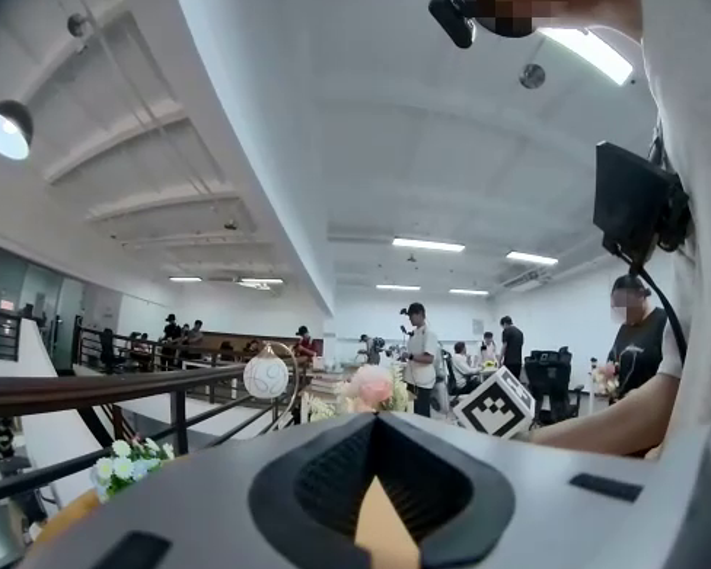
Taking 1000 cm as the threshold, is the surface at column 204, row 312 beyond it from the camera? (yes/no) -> No
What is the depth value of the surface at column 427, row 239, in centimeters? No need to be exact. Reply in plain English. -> The surface at column 427, row 239 sits 336 cm from the camera.
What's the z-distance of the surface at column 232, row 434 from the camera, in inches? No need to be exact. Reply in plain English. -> The distance from the camera to the surface at column 232, row 434 is 41 in.
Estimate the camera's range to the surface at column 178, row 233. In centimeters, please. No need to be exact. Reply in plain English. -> The z-distance from the camera to the surface at column 178, row 233 is 424 cm.
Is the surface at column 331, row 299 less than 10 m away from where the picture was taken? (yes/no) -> Yes
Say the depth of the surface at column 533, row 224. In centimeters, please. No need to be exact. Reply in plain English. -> The surface at column 533, row 224 lies at roughly 349 cm from the camera.
